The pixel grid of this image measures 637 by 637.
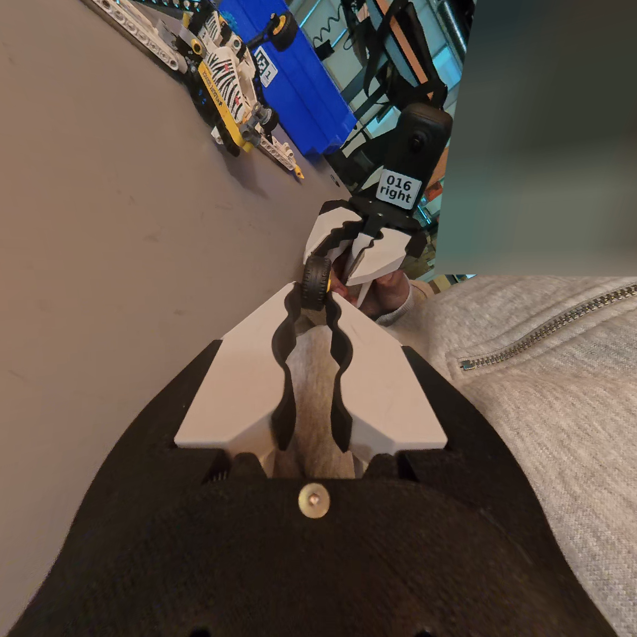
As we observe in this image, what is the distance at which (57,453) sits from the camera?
0.075 metres

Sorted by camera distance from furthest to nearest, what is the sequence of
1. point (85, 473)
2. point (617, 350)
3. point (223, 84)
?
1. point (223, 84)
2. point (617, 350)
3. point (85, 473)

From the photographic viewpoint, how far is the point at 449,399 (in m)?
0.075

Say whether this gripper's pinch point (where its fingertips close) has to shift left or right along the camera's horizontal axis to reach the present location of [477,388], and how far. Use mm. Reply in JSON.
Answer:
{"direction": "right", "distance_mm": 95}

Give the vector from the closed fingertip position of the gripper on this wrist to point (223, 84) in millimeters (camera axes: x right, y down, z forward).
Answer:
(-75, -171, 59)

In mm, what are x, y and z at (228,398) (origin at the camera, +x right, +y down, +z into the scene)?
(-25, 22, 75)

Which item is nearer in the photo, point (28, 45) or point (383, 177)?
point (28, 45)

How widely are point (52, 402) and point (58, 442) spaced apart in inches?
0.47

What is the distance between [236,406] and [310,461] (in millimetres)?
78

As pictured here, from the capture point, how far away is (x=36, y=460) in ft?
0.236

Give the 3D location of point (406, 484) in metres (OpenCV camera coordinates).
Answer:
(0.017, 0.033, 0.053)

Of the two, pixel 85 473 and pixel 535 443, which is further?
pixel 535 443

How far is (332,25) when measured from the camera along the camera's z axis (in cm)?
473.1

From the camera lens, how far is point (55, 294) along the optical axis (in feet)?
0.307

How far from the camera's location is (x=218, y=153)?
0.238 meters

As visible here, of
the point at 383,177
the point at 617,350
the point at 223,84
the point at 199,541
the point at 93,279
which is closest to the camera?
the point at 199,541

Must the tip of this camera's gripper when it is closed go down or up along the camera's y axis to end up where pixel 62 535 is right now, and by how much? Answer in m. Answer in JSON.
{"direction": "down", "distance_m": 0.071}

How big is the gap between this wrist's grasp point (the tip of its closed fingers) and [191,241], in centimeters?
8.2

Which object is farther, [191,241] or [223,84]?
[223,84]

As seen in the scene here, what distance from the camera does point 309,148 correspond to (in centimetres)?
47.1

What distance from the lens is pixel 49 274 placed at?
95 millimetres

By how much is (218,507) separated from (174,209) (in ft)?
0.540

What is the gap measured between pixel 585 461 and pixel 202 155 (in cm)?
29.4

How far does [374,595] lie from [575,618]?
0.030 metres

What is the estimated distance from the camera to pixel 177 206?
0.539ft

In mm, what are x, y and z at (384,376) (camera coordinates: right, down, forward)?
(20, 18, 82)
